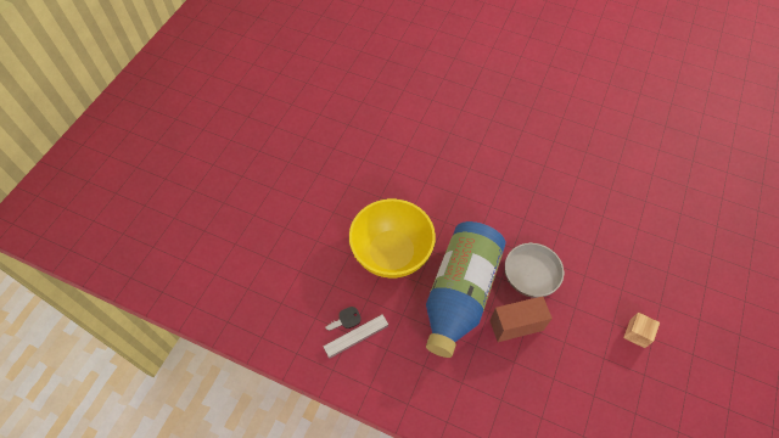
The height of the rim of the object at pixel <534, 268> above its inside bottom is 0.010 m.
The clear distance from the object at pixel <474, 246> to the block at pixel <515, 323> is 0.011 m.
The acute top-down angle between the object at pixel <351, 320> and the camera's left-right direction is 26°.
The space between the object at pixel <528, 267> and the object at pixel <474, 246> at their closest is 0.011 m.
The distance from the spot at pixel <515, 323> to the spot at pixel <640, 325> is 0.145 m.
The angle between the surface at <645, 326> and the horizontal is 0°.
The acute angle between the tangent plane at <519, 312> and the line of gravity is 90°.
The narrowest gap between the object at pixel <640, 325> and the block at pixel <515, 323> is 0.092 m.
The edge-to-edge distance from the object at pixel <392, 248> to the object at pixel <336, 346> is 0.043 m.
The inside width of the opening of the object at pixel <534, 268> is 0.067 m.
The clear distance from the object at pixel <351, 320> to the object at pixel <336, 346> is 0.005 m.
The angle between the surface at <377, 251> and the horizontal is 2°.
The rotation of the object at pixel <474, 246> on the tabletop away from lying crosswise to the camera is 68°.
